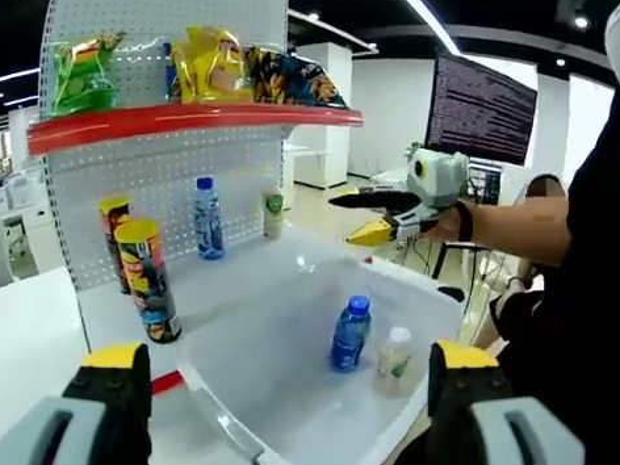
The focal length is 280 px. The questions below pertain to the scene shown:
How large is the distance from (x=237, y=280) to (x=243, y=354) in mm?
210

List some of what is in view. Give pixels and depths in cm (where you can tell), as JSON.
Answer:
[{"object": "small pale bottle", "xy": [393, 360], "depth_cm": 45.4}, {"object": "blue bottle", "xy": [351, 332], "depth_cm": 49.9}, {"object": "white shopping basket", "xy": [256, 453]}, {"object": "dark wall screen", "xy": [481, 109], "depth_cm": 79.4}]

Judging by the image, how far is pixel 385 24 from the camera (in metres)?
3.223

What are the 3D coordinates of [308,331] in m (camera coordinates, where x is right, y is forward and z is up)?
(-0.002, 0.565, -0.212)

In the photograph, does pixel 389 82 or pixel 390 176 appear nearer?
pixel 390 176

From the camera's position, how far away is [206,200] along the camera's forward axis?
627 mm

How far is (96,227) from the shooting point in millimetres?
503

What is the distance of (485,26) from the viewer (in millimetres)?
2363

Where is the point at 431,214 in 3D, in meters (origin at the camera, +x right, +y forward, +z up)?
(0.168, 0.355, 0.022)

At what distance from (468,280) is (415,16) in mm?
3428

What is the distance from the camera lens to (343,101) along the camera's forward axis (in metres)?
0.599

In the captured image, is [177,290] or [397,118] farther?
[397,118]

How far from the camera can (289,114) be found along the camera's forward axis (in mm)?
467

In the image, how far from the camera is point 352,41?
3.818 meters

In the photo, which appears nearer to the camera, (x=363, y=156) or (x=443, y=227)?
(x=443, y=227)

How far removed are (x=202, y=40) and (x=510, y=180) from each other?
4.081 m

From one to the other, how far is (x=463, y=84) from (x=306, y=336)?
90.9 cm

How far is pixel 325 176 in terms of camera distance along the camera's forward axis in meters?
4.711
